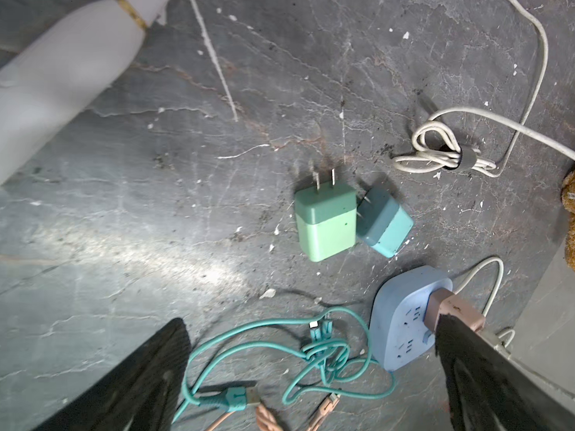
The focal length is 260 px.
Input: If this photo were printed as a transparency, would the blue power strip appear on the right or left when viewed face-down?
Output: left
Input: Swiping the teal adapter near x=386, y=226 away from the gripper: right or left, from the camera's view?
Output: right
